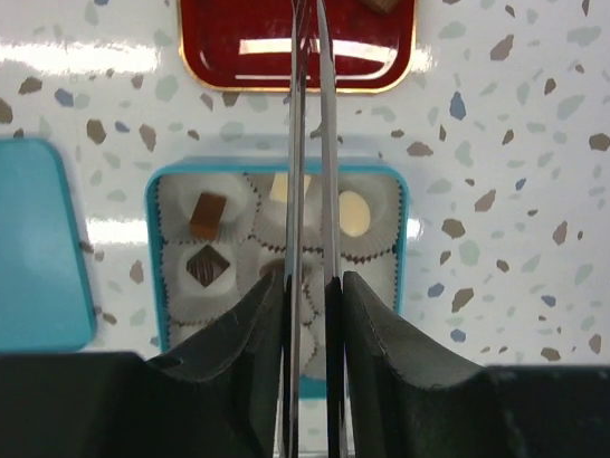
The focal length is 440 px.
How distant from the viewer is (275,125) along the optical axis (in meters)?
0.34

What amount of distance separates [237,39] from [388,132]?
0.440ft

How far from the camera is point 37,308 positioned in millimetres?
383

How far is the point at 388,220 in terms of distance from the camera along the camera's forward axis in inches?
13.77

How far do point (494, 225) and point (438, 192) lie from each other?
58 millimetres

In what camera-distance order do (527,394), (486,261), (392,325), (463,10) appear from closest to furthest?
(527,394)
(392,325)
(463,10)
(486,261)

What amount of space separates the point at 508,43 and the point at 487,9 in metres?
0.03

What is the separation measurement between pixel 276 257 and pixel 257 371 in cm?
27.6

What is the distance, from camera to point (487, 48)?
1.081 feet

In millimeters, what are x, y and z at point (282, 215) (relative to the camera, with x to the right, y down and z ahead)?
(-18, -11, 352)

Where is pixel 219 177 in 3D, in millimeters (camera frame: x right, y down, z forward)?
(-67, -41, 349)

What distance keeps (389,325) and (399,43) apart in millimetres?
283

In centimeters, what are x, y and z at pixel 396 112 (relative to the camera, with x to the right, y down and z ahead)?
(7.1, -9.1, 34.2)

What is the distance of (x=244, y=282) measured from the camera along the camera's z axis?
36.7cm

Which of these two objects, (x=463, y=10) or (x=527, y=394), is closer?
(x=527, y=394)

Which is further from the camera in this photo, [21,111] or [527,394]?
[21,111]

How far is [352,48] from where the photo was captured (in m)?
0.33

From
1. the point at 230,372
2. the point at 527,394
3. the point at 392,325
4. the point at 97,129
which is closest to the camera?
the point at 527,394

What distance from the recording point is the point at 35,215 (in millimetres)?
361

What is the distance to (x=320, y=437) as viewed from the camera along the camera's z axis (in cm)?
42.5

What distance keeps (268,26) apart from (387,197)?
0.518 ft

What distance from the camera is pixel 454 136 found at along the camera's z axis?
348 mm
